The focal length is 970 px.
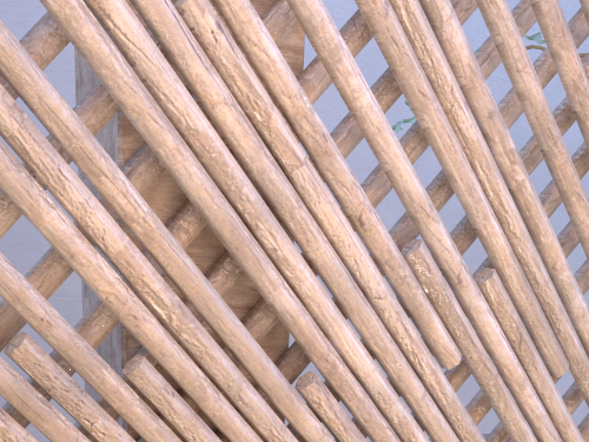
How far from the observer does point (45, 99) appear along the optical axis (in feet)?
3.71

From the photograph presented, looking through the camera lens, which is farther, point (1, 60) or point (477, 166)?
point (477, 166)

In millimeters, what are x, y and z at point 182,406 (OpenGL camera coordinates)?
(-142, -214, -1224)

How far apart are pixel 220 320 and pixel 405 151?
38 centimetres

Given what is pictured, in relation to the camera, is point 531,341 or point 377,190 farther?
point 531,341

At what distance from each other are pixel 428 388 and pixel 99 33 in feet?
2.06

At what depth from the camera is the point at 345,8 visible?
3.05m

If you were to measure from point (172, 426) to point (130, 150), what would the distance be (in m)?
0.32

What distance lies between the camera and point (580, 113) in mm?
1570

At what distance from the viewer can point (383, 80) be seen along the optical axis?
1.45m

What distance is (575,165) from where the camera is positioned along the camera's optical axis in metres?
1.65

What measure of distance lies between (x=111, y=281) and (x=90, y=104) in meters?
0.19

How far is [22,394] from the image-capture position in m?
1.11

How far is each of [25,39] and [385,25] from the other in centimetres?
43

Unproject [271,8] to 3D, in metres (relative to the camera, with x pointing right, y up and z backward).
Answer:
(-0.02, 0.23, -1.36)

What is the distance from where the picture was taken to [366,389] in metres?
1.39

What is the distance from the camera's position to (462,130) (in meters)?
1.44

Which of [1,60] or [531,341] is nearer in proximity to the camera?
[1,60]

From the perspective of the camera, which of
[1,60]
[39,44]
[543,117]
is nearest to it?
[1,60]

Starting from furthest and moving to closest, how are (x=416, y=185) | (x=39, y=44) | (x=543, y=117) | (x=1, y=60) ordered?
(x=543, y=117) → (x=416, y=185) → (x=39, y=44) → (x=1, y=60)

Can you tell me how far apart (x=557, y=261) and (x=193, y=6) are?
66 cm

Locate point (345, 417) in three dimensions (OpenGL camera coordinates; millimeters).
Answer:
(67, -254, -1363)

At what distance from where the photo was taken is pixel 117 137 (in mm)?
1278
